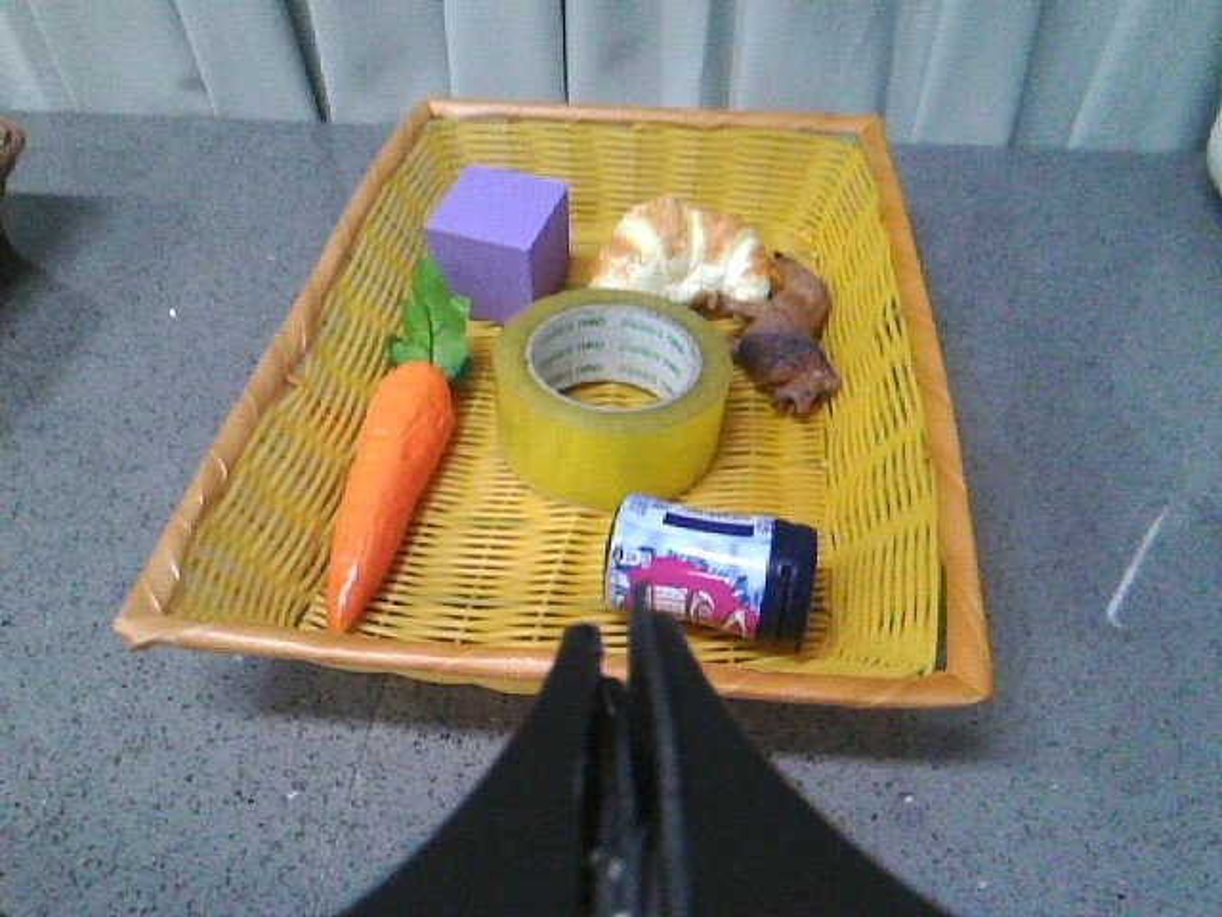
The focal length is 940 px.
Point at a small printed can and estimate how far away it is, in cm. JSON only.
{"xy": [728, 572], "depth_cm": 34.8}
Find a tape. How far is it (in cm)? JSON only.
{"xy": [583, 453], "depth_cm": 40.4}
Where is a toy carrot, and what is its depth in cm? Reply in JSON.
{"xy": [409, 419], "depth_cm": 42.6}
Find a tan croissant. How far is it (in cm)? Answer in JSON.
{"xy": [673, 249], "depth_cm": 49.9}
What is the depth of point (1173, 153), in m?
0.700
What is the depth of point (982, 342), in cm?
53.1
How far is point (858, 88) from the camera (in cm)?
68.8
